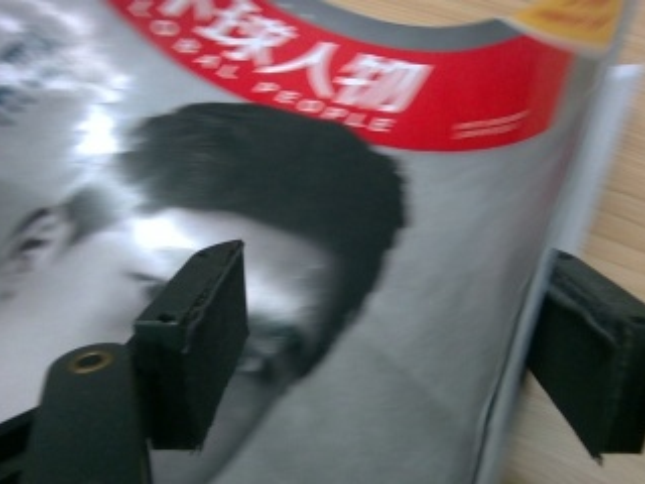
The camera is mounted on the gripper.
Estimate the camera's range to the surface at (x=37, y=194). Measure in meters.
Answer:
0.15 meters
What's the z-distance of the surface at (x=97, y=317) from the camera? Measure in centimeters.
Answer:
11 centimeters
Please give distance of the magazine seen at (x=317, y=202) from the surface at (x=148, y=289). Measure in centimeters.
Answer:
5 centimeters
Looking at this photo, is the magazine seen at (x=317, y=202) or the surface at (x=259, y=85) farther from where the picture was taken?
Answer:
the surface at (x=259, y=85)
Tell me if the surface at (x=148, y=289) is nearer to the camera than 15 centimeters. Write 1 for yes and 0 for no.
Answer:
1
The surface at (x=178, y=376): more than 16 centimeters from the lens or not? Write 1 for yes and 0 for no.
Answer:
0
